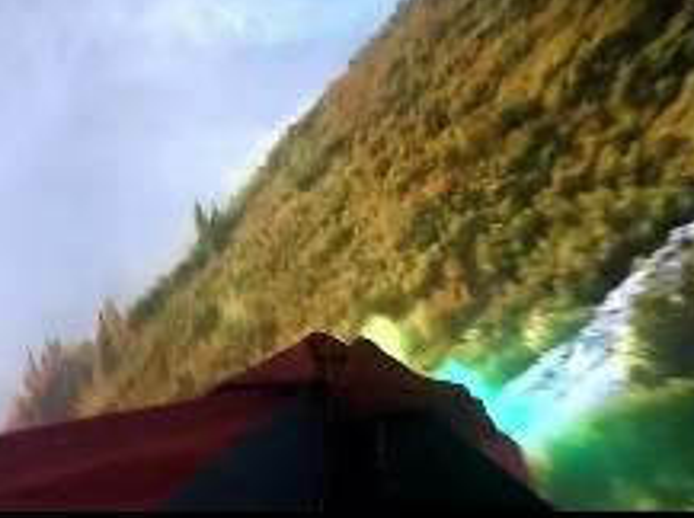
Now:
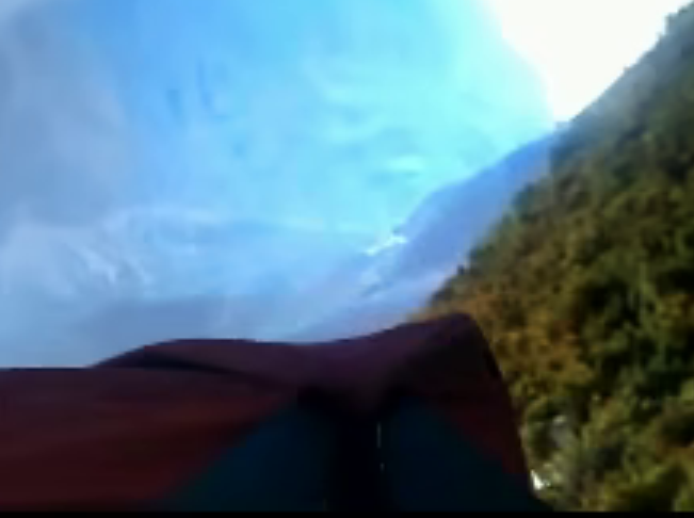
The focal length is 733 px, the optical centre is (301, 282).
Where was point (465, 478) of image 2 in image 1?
on the gripper
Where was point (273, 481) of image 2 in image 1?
on the gripper
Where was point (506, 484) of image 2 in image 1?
on the gripper
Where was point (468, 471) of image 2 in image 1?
on the gripper
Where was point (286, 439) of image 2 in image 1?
on the gripper
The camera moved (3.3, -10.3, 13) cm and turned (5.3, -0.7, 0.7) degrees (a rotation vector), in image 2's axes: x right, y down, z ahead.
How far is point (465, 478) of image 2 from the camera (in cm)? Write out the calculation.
Match in image 1: it moves with the camera, so can't triangulate
Depth ~ 10.9 cm
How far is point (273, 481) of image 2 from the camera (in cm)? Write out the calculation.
Match in image 1: it moves with the camera, so can't triangulate
Depth ~ 10.7 cm
